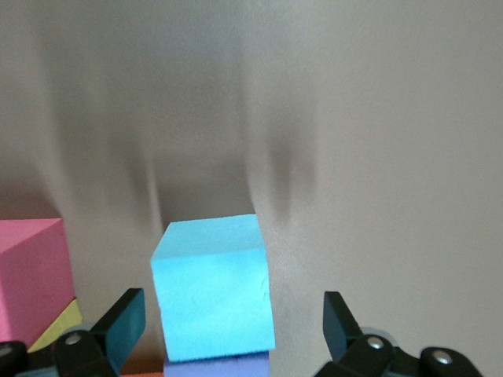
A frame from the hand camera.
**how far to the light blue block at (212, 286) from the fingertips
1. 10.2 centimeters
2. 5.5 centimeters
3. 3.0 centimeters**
3. 3.0 centimeters

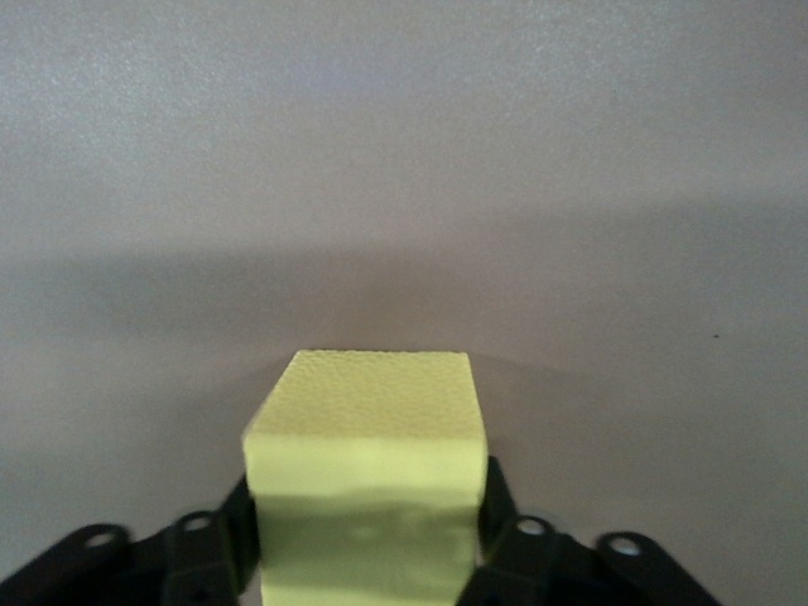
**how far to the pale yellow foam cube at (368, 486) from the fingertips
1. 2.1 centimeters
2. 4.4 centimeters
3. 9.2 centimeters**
2. 4.4 centimeters

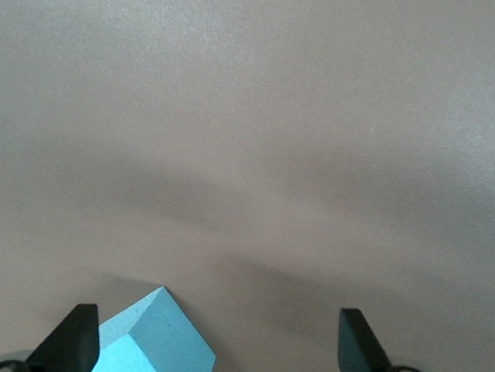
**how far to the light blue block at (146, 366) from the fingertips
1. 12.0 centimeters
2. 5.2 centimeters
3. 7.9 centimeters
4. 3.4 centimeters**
3. 7.9 centimeters

